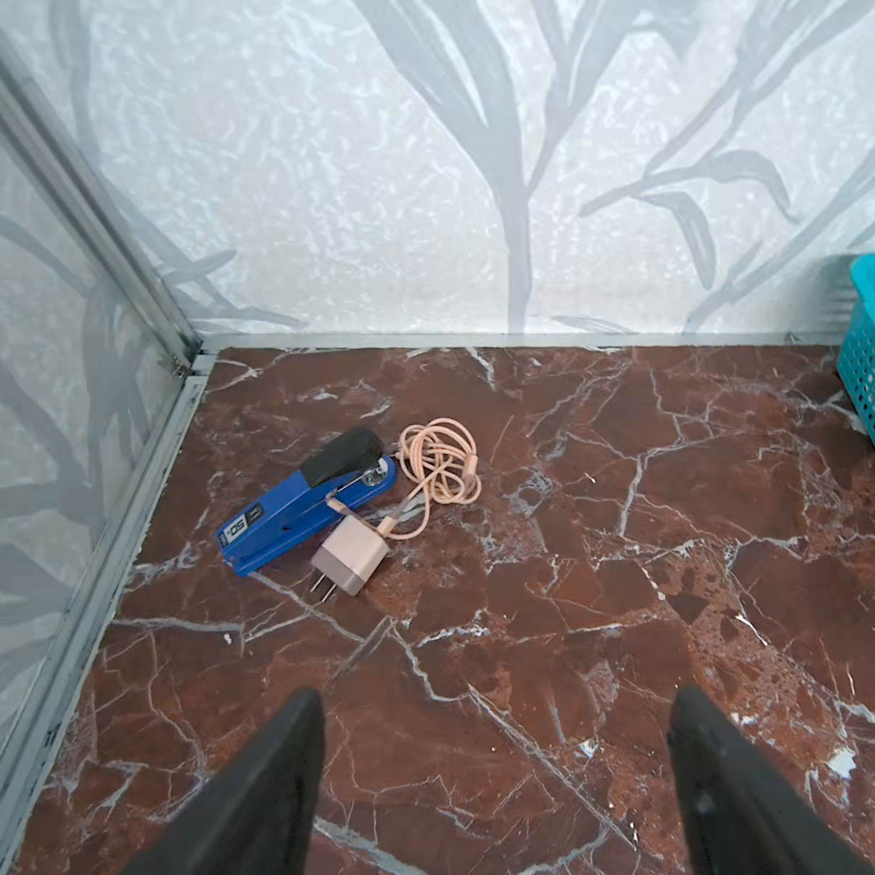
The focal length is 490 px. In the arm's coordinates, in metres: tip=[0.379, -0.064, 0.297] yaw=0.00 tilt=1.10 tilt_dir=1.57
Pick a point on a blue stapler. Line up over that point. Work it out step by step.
Blue stapler: at (351, 472)
Where the gripper would land: (494, 793)
Gap right in the picture ≈ -0.118 m
Gap up in the picture ≈ 0.208 m
Picture right, in the arm's axes = (cos(yaw), sin(yaw)) = (cos(0.00), sin(0.00)) = (1.000, 0.000)
Picture up, in the arm's axes = (-sin(yaw), cos(yaw)) = (0.000, 1.000)
Move = gap right × picture right + gap up × picture up = -0.118 × (1.000, 0.000) + 0.208 × (0.000, 1.000) = (-0.118, 0.208) m
Target = tip + move = (0.379, -0.064) + (-0.118, 0.208) = (0.261, 0.144) m
Length of the move = √((-0.118)² + 0.208²) = 0.239 m
Lined up before moving (within 0.02 m)? 0.239 ≥ 0.02, so no
